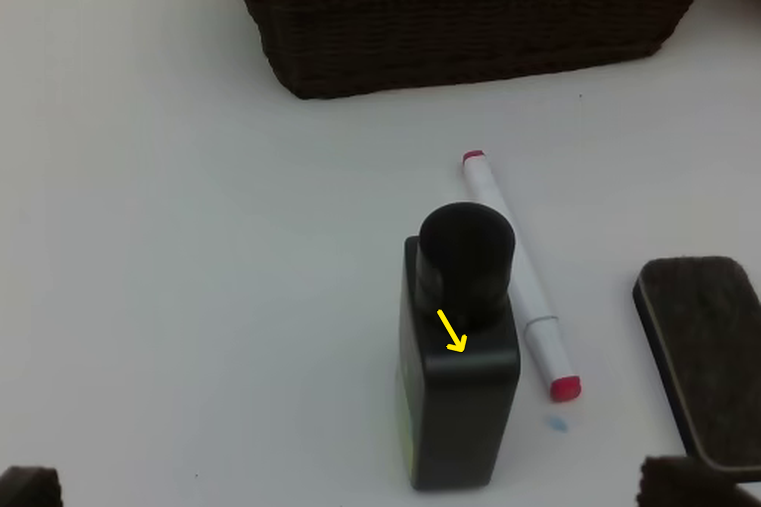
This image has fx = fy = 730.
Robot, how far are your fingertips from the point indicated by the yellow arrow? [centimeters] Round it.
15 cm.
